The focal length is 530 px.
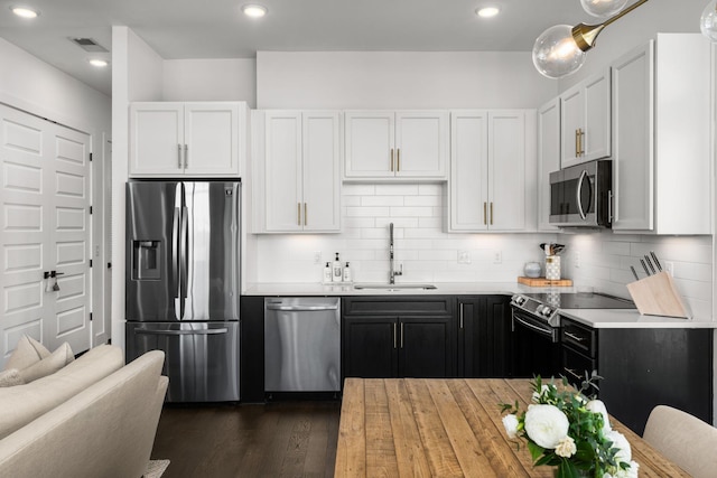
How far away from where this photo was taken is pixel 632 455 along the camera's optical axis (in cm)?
136

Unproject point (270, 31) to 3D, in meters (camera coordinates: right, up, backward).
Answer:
(-0.69, 1.64, -4.17)

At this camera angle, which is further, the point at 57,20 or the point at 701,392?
the point at 57,20

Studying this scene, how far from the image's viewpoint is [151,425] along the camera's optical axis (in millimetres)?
2514

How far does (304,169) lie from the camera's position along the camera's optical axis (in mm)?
4355

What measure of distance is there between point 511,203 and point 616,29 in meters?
1.47

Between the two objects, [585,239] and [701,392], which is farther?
[585,239]

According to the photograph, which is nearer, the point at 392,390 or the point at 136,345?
the point at 392,390

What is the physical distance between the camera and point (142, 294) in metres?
3.99

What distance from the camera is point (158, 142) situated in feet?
13.4

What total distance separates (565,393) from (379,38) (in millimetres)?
3803

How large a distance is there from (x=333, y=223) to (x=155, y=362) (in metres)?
2.31

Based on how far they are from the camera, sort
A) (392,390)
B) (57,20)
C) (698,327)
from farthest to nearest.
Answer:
(57,20), (698,327), (392,390)

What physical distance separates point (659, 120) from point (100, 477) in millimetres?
3067

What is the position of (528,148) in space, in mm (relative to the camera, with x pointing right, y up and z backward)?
(1414, 756, -4398)

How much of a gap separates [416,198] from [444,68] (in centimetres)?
117

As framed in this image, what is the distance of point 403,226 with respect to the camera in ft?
15.4

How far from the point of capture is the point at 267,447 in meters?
3.30

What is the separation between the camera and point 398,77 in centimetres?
465

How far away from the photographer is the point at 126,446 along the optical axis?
2182 millimetres

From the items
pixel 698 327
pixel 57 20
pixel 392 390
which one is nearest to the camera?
pixel 392 390

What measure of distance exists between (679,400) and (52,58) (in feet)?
18.0

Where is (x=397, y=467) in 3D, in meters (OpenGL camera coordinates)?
(0.10, -0.57, -1.31)
